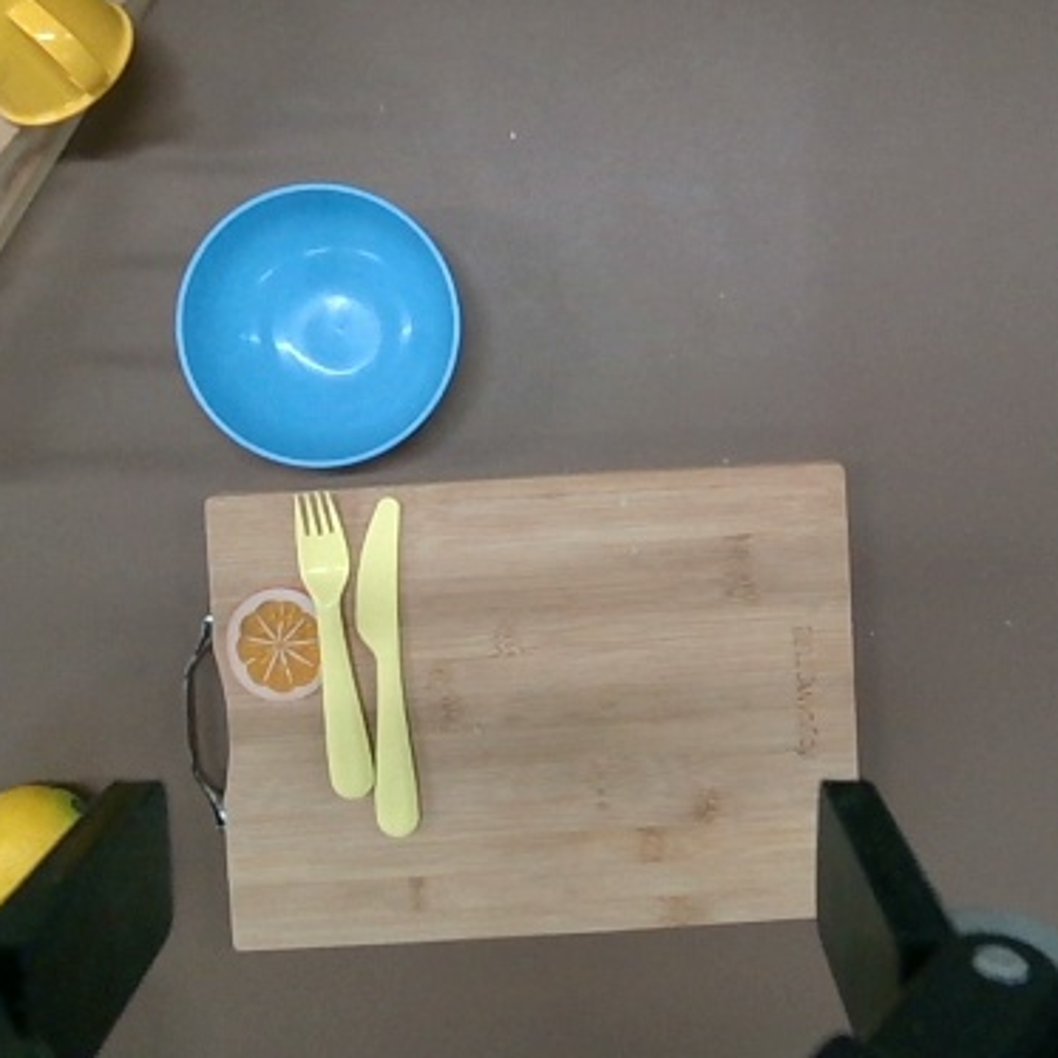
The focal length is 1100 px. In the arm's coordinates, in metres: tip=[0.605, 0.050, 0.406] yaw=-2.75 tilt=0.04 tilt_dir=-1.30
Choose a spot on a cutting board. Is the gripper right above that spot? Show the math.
Cutting board: pixel (628, 639)
Spot straight below the gripper: (543, 473)
Gap right in the picture: about 0.043 m
Gap up in the picture: about -0.086 m
Picture right, in the arm's axes = (cos(yaw), sin(yaw)) = (cos(-2.75), sin(-2.75)) = (-0.924, -0.382)
Picture up, in the arm's axes = (-sin(yaw), cos(yaw)) = (0.382, -0.924)
Move = gap right * picture right + gap up * picture up = 0.043 * (-0.924, -0.382) + (-0.086) * (0.382, -0.924) = (-0.073, 0.063) m
New position = tip + move = (0.605, 0.050) + (-0.073, 0.063) = (0.532, 0.113) m
Length of the move = sqrt((-0.073)^2 + 0.063^2) = 0.096 m
Lined up (within 0.02 m)? 0.096 >= 0.02, so no
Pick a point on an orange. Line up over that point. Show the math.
Orange: pixel (276, 645)
Spot straight below the gripper: (543, 473)
Gap right in the picture: about -0.138 m
Gap up in the picture: about -0.085 m
Picture right, in the arm's axes = (cos(yaw), sin(yaw)) = (cos(-2.75), sin(-2.75)) = (-0.924, -0.382)
Picture up, in the arm's axes = (-sin(yaw), cos(yaw)) = (0.382, -0.924)
Move = gap right * picture right + gap up * picture up = -0.138 * (-0.924, -0.382) + (-0.085) * (0.382, -0.924) = (0.095, 0.131) m
New position = tip + move = (0.605, 0.050) + (0.095, 0.131) = (0.700, 0.181) m
Length of the move = sqrt(0.095^2 + 0.131^2) = 0.162 m
Lined up before moving (within 0.02 m)? 0.162 >= 0.02, so no
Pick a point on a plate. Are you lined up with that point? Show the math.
Plate: pixel (319, 307)
Spot straight below the gripper: (543, 473)
Gap right in the picture: about -0.113 m
Gap up in the picture: about 0.088 m
Picture right, in the arm's axes = (cos(yaw), sin(yaw)) = (cos(-2.75), sin(-2.75)) = (-0.924, -0.382)
Picture up, in the arm's axes = (-sin(yaw), cos(yaw)) = (0.382, -0.924)
Move = gap right * picture right + gap up * picture up = -0.113 * (-0.924, -0.382) + 0.088 * (0.382, -0.924) = (0.138, -0.038) m
New position = tip + move = (0.605, 0.050) + (0.138, -0.038) = (0.743, 0.012) m
Length of the move = sqrt(0.138^2 + (-0.038)^2) = 0.143 m
Lined up (within 0.02 m)? 0.143 >= 0.02, so no
